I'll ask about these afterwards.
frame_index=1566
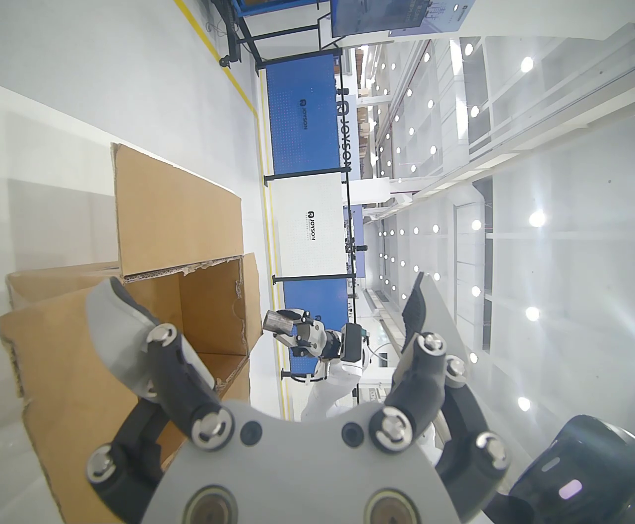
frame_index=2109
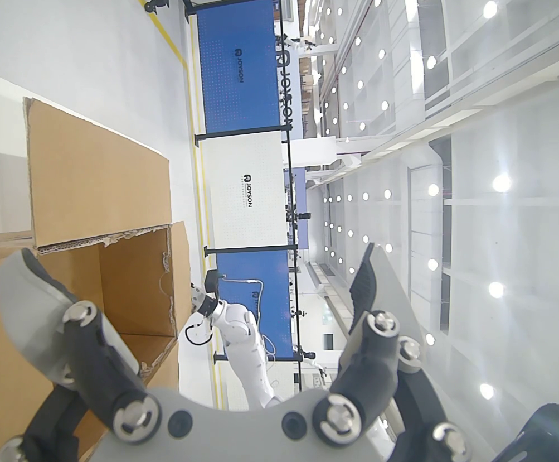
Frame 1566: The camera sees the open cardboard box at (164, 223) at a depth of 0.25 m.
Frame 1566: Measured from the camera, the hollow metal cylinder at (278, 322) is 0.44 m away.
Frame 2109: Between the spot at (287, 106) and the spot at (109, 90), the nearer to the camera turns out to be the spot at (109, 90).
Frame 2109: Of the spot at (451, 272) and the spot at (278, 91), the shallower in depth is the spot at (278, 91).
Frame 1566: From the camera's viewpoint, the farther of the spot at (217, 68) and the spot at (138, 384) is the spot at (217, 68).
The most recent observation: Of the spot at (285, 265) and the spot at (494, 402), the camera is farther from the spot at (494, 402).
